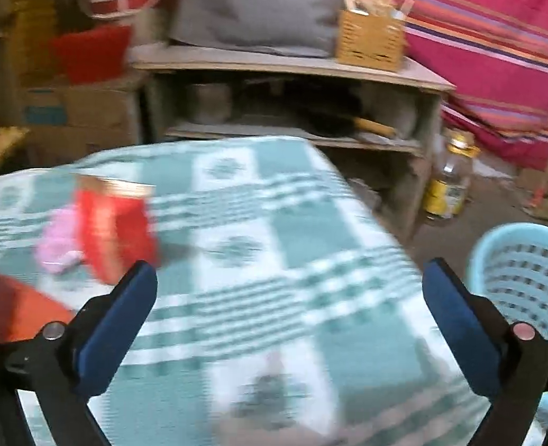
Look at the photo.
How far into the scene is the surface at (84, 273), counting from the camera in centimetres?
around 27.5 centimeters
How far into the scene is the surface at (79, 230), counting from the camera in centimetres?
around 24.5 centimeters
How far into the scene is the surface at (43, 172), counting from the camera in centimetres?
around 37.5 centimeters
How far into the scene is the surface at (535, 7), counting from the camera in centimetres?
around 74.3 centimeters
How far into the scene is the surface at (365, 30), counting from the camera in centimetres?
around 63.7 centimeters
